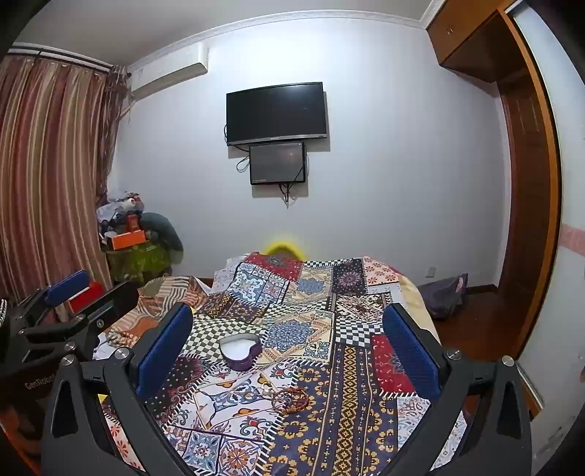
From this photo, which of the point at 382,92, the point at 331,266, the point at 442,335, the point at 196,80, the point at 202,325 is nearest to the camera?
the point at 202,325

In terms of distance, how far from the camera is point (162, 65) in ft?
4.468

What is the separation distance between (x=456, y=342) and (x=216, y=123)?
7.895 feet

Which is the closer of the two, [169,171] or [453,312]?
[453,312]

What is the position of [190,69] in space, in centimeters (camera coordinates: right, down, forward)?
(-80.2, -147.1, 137.7)

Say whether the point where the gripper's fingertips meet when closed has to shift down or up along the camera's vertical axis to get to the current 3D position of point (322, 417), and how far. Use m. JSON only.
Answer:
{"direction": "down", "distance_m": 0.210}

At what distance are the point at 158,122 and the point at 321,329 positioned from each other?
212.9 centimetres

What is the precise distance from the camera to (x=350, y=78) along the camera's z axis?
1.319m

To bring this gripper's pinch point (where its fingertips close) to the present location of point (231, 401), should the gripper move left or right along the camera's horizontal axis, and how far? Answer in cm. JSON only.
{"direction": "left", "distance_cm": 9.0}

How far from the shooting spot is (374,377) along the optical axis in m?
0.348

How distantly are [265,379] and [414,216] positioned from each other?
1596mm

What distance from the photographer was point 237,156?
1611 mm

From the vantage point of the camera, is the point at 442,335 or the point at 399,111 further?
the point at 399,111

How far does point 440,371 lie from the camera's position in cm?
5.8

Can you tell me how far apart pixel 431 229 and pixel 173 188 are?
216.2 cm

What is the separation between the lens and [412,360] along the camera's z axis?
7.7cm

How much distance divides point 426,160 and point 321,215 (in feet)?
3.071

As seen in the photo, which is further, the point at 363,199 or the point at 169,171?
the point at 169,171

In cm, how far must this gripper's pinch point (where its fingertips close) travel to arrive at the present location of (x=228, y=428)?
26.2

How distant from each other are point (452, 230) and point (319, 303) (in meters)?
1.513

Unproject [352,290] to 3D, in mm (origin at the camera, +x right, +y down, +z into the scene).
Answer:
(263, 187, 840)

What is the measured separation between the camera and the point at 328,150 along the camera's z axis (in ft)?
4.913

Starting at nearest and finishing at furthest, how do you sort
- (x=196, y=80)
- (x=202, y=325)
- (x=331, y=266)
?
(x=202, y=325) < (x=331, y=266) < (x=196, y=80)

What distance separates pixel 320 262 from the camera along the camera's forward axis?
3.494 ft

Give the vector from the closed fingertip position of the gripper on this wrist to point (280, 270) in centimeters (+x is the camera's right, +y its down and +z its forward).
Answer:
(-2.2, 8.8, 85.2)

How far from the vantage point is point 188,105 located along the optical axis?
1557 mm

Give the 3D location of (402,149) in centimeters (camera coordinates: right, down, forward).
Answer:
(86.3, -68.0, 140.1)
